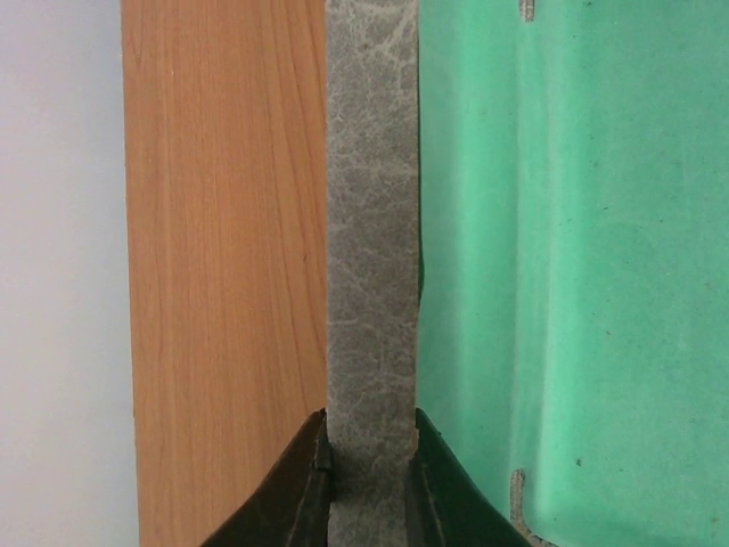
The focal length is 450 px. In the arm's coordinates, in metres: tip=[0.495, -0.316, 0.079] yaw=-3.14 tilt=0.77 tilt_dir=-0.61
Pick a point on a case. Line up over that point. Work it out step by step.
Case: pixel (373, 228)
Where the gripper would land: (468, 389)
Offset right in the image ≈ 0.015 m, ignoring height (the point only appears left of the landing spot because of the viewpoint)
Offset up in the image ≈ 0.043 m
Image right, in the arm's axes = (cos(yaw), sin(yaw)) = (cos(-3.14), sin(-3.14)) = (-1.000, -0.002)
Image up, in the arm's axes = (-sin(yaw), cos(yaw)) = (0.002, -1.000)
Move = offset right × image right + offset up × image up = 0.015 × (-1.000, -0.002) + 0.043 × (0.002, -1.000) = (-0.015, -0.043) m
Goal = tip + move = (0.495, -0.316) + (-0.015, -0.043) = (0.480, -0.359) m
Length of the move = √((-0.015)² + (-0.043)²) = 0.046 m
Lined up to begin with (within 0.02 m)? 0.046 ≥ 0.02, so no
